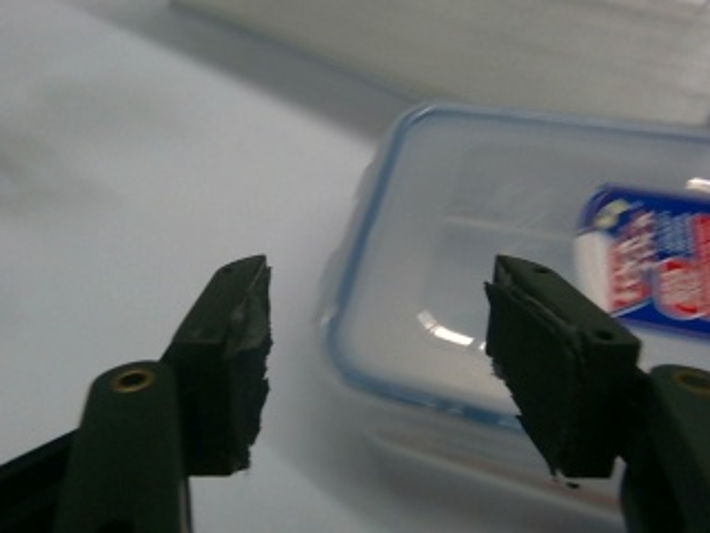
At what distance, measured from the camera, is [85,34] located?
37.6 centimetres

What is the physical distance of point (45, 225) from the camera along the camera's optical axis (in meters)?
0.265

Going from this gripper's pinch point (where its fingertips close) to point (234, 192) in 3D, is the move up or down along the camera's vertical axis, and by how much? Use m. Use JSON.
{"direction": "up", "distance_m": 0.048}

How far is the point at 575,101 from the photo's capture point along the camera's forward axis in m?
0.281

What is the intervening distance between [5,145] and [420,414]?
12.21 inches

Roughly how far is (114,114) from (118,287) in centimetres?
14.3

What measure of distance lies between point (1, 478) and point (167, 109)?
0.975 feet

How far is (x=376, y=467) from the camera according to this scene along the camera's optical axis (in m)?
0.186

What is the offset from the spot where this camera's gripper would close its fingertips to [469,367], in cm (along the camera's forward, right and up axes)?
(8.8, 4.2, -3.5)

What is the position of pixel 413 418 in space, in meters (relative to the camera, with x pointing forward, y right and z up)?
(0.195, 0.023, -0.061)

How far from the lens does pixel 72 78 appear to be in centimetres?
34.2

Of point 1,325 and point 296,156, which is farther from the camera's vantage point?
point 296,156

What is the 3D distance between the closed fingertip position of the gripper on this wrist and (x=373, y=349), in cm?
10.1

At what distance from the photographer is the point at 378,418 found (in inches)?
7.73

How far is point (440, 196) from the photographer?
245 mm

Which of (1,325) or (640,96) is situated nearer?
(1,325)

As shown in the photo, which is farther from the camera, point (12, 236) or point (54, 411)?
point (12, 236)

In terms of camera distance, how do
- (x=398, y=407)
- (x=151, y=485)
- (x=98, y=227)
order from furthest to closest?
(x=98, y=227), (x=398, y=407), (x=151, y=485)

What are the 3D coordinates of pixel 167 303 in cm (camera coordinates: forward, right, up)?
(23.2, -9.1, -1.8)

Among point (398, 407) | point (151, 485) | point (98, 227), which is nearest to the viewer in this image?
point (151, 485)

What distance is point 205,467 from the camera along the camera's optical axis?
73 millimetres

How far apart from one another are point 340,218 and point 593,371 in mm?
193

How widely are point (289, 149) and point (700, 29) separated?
266 mm

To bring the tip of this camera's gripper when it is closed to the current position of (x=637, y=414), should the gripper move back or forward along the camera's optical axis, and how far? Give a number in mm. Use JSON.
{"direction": "back", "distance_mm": 42}

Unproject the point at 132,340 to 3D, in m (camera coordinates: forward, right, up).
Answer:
(0.222, -0.104, -0.035)

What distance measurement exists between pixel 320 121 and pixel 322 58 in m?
0.062

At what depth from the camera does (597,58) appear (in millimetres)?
298
